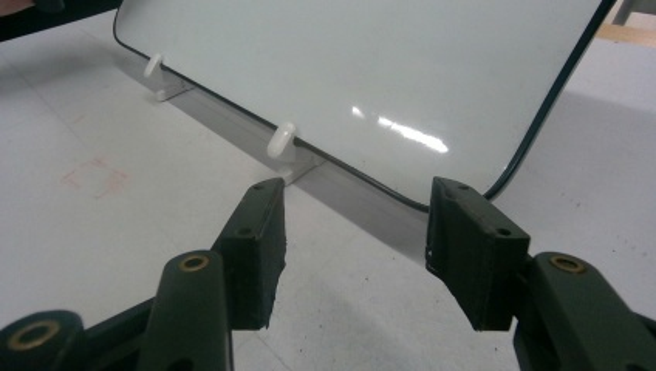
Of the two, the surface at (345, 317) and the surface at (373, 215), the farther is the surface at (373, 215).
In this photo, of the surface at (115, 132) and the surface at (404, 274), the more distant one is the surface at (115, 132).
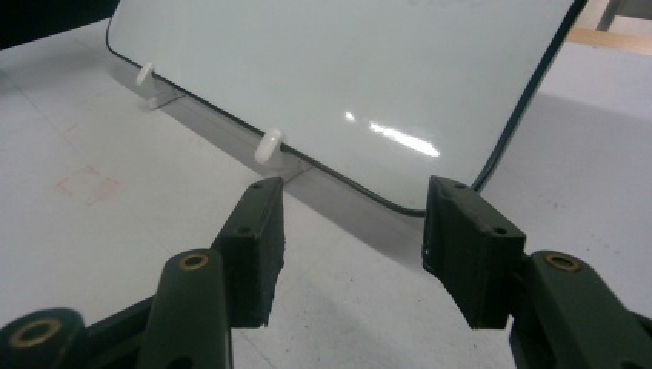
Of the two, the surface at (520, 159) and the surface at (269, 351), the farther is the surface at (520, 159).
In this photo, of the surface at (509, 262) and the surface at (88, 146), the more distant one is the surface at (88, 146).
